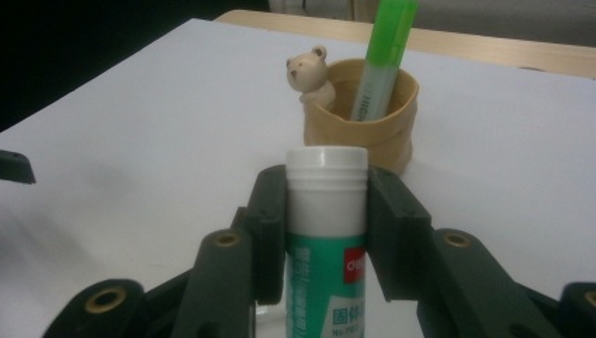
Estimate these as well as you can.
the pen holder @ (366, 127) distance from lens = 7.3 inches
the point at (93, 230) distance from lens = 10.6 inches
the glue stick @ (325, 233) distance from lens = 2.9 inches
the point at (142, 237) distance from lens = 10.0 inches
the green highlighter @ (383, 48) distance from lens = 7.8 inches
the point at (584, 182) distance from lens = 8.6 inches
